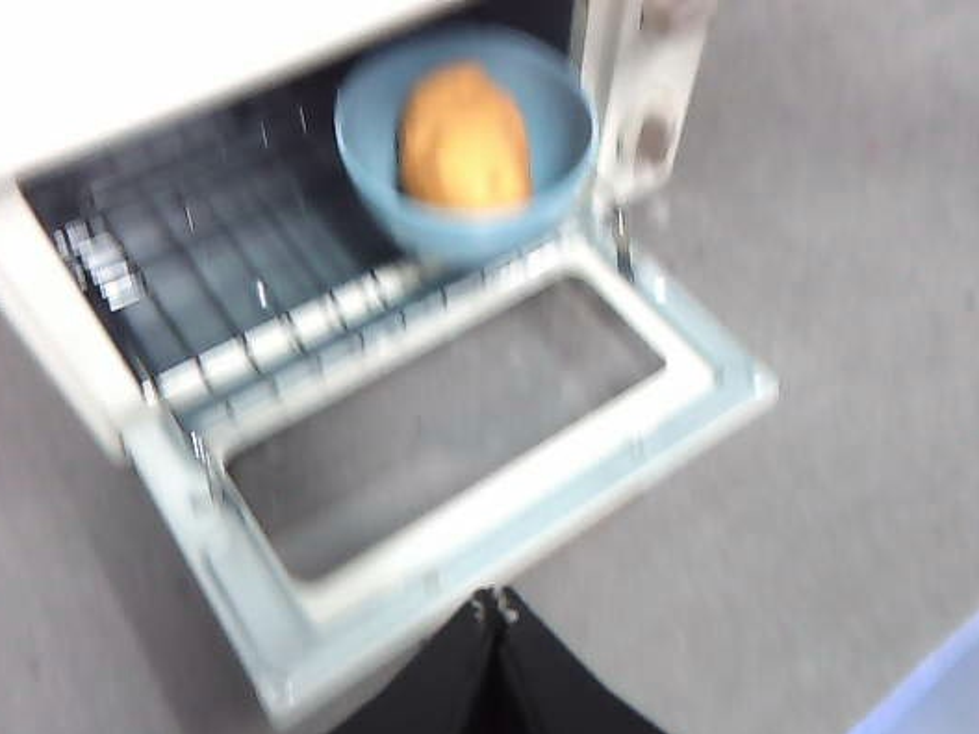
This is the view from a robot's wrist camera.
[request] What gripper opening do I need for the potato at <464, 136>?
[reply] Just about 6.3 cm.
